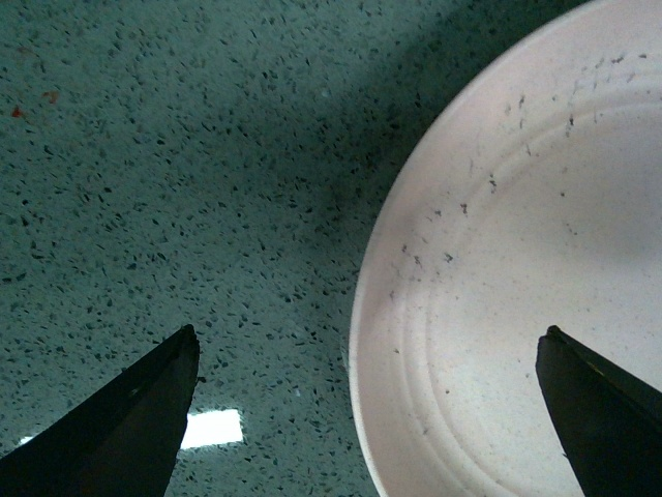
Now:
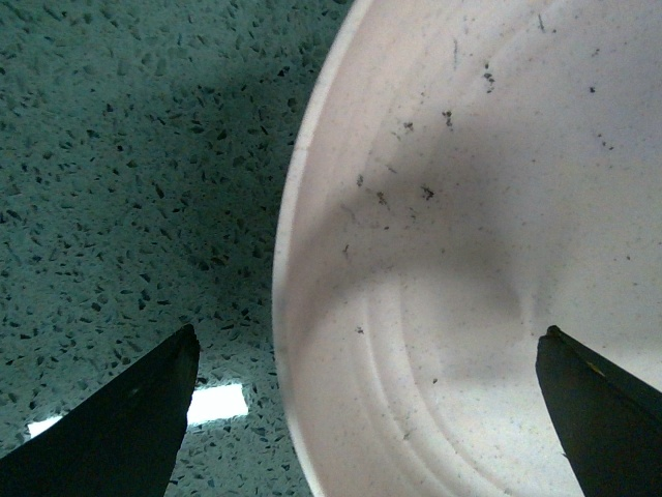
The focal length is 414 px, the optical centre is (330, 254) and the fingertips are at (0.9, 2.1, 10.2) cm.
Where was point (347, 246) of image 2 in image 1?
[392, 292]
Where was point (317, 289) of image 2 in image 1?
[371, 319]
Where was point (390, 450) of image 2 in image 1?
[413, 442]
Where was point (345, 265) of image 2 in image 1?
[390, 304]
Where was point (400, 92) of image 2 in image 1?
[433, 191]
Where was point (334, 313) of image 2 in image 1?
[381, 337]
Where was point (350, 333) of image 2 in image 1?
[390, 352]
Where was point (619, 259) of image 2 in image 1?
[581, 310]
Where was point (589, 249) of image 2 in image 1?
[559, 302]
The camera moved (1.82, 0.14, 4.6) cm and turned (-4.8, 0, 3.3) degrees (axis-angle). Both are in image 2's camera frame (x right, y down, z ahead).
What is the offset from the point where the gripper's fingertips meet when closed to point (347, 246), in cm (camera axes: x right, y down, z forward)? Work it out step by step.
Same point in image 1: (392, 292)
Lens distortion: small
Corrected for the turn = (392, 292) rotated by (4.8, 0, -3.3) degrees = (393, 254)
Shift in x = 393 − 347 = 46 px
Pixels from centre = 393 − 330 = 63 px
Depth = (focal length × move right − pixels from centre × move ahead) ÷ shift = (414 × 1.82 − 63 × 4.6) ÷ 46 = (753.48 − 289.8) ÷ 46 = 463.68 ÷ 46 = 10.1 cm
Right of the camera = (x − centre x) × depth ÷ focal length = (347 − 330) × 10.1 ÷ 414 = 0.4 cm
Down from the camera = (y − centre y) × depth ÷ focal length = (246 − 254) × 10.1 ÷ 414 = -0.2 cm
Offset = (right, down, depth) − fingertips = (0.4, -0.2, 10.1) − (0.9, 2.1, 10.2) = (-0.5, -2.3, -0.1) cm
Would the fingertips close on that exact spot? no
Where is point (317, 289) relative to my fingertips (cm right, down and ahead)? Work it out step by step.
Same point in image 1: (371, 319)
Lens distortion: small
Corrected for the turn = (371, 319) rotated by (4.8, 0, -3.3) degrees = (373, 281)
Shift in x = 373 − 317 = 56 px
Pixels from centre = 373 − 330 = 43 px
Depth = (focal length × move right − pixels from centre × move ahead) ÷ shift = (414 × 1.82 − 43 × 4.6) ÷ 56 = (753.48 − 197.8) ÷ 56 = 555.68 ÷ 56 = 9.9 cm
Right of the camera = (x − centre x) × depth ÷ focal length = (317 − 330) × 9.9 ÷ 414 = -0.3 cm
Down from the camera = (y − centre y) × depth ÷ focal length = (289 − 254) × 9.9 ÷ 414 = 0.8 cm
Offset = (right, down, depth) − fingertips = (-0.3, 0.8, 9.9) − (0.9, 2.1, 10.2) = (-1.2, -1.3, -0.3) cm
Would the fingertips close on that exact spot? maybe
